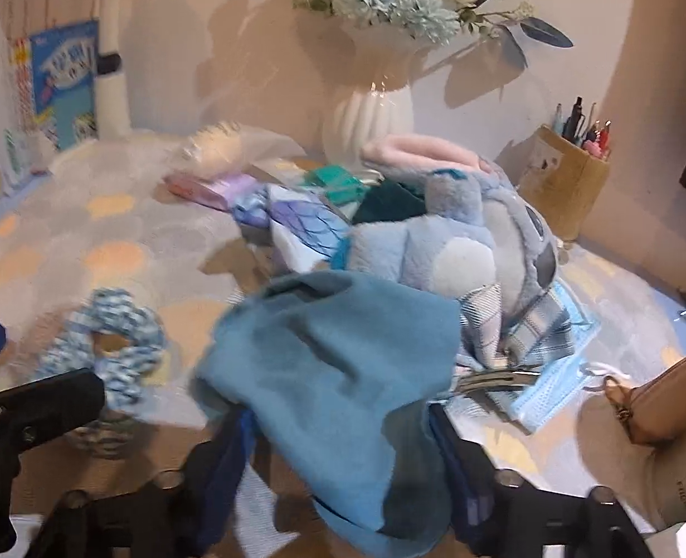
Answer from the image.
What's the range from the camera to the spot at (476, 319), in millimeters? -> ~131 mm
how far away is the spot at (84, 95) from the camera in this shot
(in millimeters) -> ~343 mm
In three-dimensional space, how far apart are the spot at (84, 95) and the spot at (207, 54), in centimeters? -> ~19.9 cm
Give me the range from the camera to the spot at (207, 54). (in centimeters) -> ~35.3 cm
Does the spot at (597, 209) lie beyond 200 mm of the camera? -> yep
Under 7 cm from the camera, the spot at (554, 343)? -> nope
